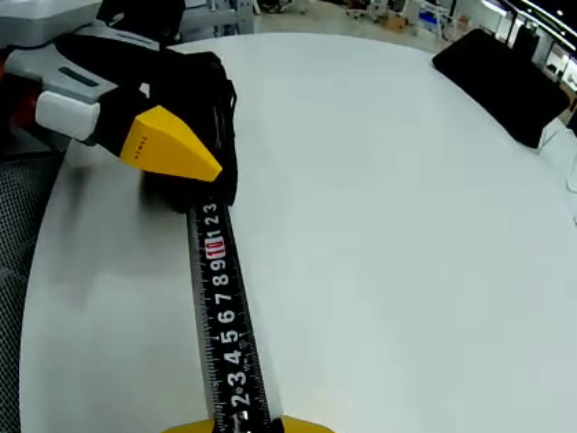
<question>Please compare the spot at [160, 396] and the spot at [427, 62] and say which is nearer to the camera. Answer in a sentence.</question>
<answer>In the depth comparison of the spot at [160, 396] and the spot at [427, 62], the closer one is the spot at [160, 396].</answer>
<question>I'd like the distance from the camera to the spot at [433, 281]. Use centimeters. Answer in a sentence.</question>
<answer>The spot at [433, 281] is at a depth of 17 cm.</answer>
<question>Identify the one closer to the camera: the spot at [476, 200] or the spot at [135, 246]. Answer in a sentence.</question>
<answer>The spot at [476, 200] and the spot at [135, 246] differ in depth, and the closer of them is the spot at [135, 246].</answer>
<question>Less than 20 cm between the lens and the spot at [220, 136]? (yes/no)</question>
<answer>Yes</answer>
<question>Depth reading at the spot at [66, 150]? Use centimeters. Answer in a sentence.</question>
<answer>Measured from the camera, the spot at [66, 150] is 23 cm away.</answer>
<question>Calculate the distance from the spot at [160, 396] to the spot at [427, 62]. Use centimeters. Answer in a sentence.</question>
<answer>distance from the spot at [160, 396] to the spot at [427, 62] is roughly 58 cm</answer>
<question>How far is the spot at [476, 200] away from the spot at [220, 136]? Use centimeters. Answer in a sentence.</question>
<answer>The straight-line distance between the spot at [476, 200] and the spot at [220, 136] is 21 cm.</answer>
